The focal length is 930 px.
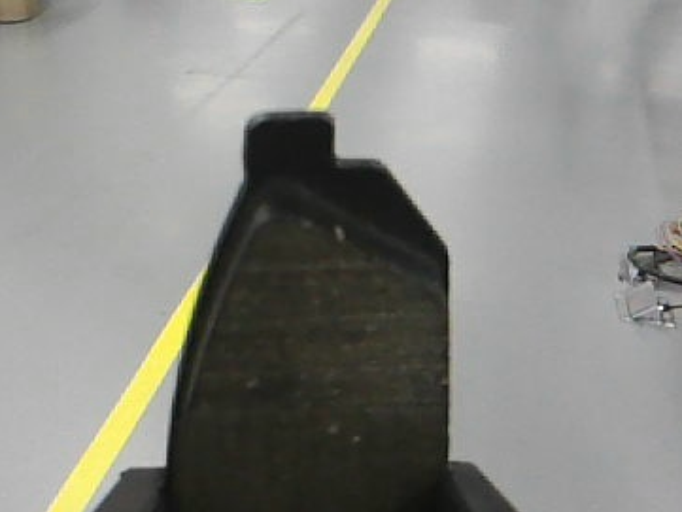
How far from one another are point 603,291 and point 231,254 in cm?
218.2

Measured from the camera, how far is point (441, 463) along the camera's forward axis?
11.4cm

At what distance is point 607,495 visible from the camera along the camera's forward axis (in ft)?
5.267

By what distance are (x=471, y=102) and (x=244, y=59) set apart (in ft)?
2.757

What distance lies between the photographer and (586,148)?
2.937 meters

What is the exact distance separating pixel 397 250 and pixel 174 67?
3286 mm

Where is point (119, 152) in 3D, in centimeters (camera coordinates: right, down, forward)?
(-62.7, -29.4, 263.7)

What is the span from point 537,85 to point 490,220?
3.625 feet

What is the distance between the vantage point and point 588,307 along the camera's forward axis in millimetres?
2130

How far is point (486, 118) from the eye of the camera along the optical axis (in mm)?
3084

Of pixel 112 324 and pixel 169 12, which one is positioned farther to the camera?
pixel 169 12

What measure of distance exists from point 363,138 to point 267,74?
24.14 inches

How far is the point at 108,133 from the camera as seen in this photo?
9.017 ft

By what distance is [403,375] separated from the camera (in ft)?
0.375

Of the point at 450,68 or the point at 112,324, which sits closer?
the point at 112,324

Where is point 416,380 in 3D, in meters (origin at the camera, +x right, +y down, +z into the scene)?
(0.009, 0.015, 0.114)

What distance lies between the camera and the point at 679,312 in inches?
84.22

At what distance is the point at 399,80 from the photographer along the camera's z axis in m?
3.333

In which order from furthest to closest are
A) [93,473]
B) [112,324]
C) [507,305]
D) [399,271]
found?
[507,305] → [112,324] → [93,473] → [399,271]

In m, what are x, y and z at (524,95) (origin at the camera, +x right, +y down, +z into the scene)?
(0.633, -0.555, 3.303)

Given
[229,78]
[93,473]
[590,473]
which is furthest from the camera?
[229,78]

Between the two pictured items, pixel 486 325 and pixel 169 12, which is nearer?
pixel 486 325

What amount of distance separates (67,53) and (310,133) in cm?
343.2
